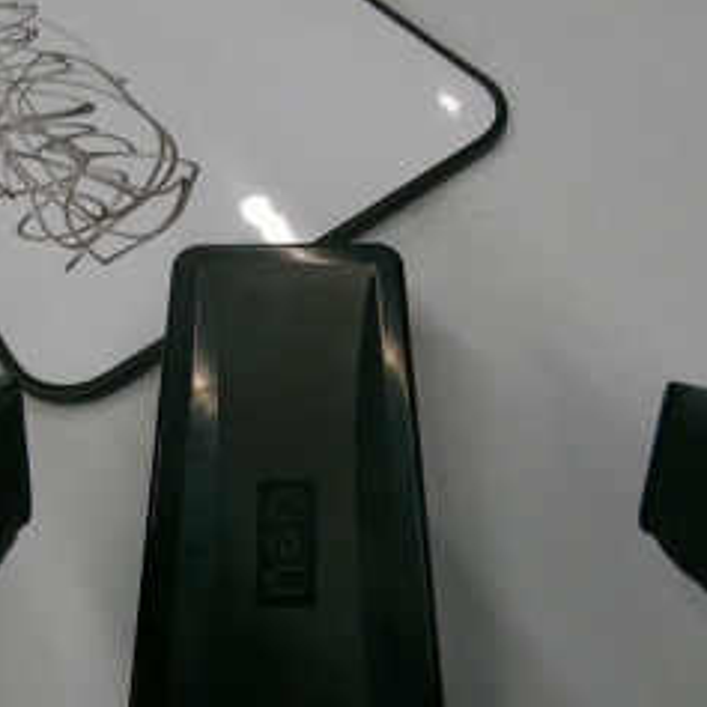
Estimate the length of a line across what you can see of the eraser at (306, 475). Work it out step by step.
True size: about 4.7 cm
Opposite edges: (153, 475), (419, 475)
Size in pixels = 419 - 153 = 266 px
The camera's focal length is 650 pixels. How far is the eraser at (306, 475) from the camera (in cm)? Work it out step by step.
Distance from the camera = focal length * true size / size in pixels = 650 * 4.7 / 266 = 11.5 cm
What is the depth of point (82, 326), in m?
0.163
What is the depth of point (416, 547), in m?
0.108
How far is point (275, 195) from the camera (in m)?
0.179
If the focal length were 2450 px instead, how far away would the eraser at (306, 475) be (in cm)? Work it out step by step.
Distance from the camera = focal length * true size / size in pixels = 2450 * 4.7 / 266 = 43.3 cm
